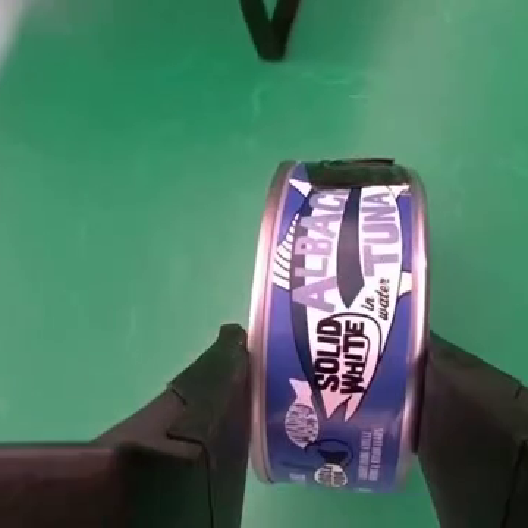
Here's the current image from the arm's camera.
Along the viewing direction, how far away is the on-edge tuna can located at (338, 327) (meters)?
It's about 0.091 meters away.
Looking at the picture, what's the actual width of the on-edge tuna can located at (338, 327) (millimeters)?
I'd estimate 34 millimeters.
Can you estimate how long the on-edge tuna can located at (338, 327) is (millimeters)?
I'd say 72 millimeters.
